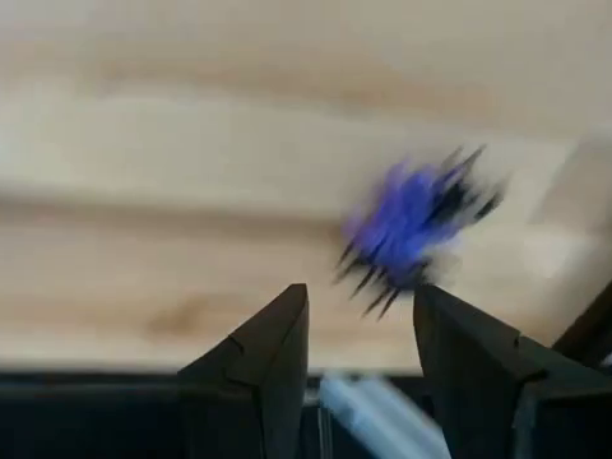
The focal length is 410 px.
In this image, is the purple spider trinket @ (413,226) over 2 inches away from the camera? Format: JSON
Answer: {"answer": true}
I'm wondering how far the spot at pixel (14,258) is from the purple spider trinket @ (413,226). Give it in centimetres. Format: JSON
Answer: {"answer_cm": 12.7}
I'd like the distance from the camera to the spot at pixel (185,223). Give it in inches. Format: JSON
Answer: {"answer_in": 5.0}
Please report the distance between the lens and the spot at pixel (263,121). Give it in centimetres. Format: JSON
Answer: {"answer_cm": 10.5}
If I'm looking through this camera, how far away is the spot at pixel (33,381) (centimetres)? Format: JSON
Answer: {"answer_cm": 18.8}
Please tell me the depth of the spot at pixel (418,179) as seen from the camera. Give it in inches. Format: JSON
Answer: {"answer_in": 4.6}
